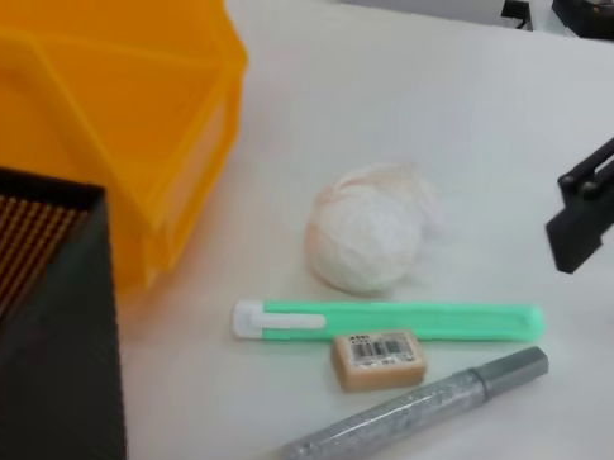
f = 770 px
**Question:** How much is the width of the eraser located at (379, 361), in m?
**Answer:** roughly 0.024 meters

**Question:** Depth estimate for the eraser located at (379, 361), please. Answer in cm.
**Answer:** roughly 29.4 centimeters

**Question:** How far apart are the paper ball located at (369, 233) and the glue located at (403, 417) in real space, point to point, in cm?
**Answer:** roughly 7.9 centimeters

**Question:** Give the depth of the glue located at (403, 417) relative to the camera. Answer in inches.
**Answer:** roughly 10.9 inches

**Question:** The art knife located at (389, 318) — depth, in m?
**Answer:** roughly 0.315 meters

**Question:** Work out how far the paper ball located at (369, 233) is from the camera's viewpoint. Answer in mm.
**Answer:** roughly 313 millimeters

